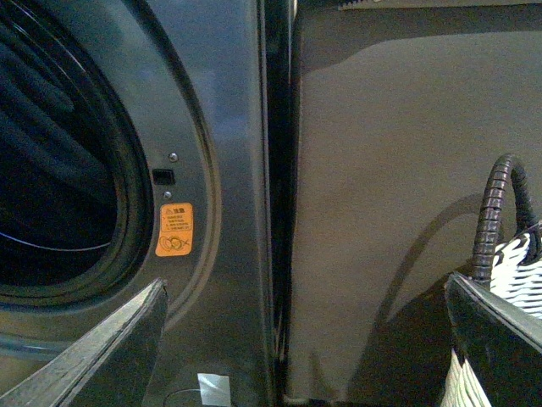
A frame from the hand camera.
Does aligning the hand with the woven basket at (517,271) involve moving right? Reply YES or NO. YES
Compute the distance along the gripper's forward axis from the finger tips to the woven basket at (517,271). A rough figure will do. about 14 cm
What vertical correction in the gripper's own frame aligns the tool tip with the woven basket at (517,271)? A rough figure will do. down: 12 cm
